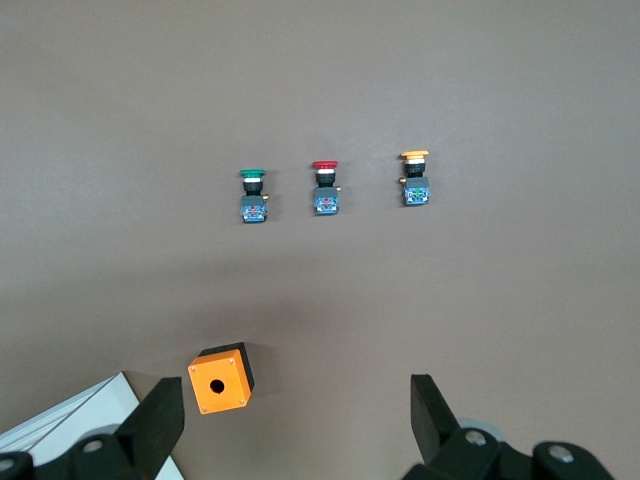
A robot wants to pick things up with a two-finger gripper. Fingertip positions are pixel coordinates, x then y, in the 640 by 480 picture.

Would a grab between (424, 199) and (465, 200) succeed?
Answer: No

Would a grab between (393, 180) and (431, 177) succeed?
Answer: Yes

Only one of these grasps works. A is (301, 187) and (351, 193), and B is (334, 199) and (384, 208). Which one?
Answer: A

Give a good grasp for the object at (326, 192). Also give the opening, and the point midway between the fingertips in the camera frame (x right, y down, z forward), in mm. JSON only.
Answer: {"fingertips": [[308, 188], [343, 187]], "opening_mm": 53, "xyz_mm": [6, -80, 579]}

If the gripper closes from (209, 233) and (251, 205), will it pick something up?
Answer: No

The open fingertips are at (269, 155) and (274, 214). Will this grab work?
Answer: No

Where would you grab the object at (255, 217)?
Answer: [[237, 195], [275, 195]]

